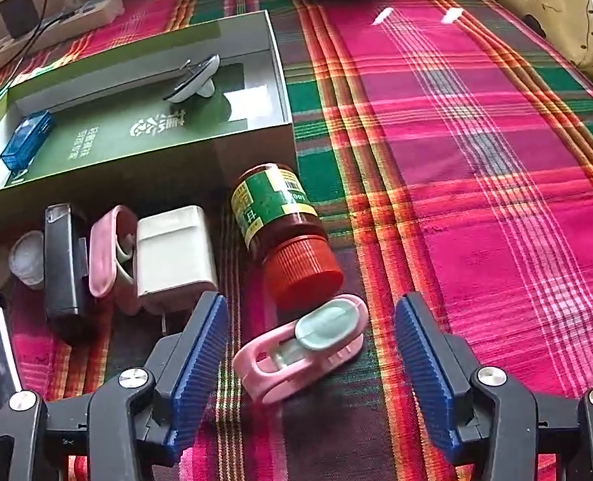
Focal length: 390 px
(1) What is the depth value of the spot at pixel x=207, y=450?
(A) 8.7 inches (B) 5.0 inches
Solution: (B)
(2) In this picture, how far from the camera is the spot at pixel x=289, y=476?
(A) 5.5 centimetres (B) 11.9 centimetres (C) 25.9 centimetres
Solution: (B)
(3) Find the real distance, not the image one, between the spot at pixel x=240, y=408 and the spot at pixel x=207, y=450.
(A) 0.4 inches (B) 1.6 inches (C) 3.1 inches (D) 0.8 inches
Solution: (D)
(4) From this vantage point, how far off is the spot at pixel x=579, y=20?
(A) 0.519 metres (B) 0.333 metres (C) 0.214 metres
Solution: (B)
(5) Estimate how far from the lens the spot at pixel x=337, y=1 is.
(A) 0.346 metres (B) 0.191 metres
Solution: (A)
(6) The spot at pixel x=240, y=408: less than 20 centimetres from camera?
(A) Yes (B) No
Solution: (A)
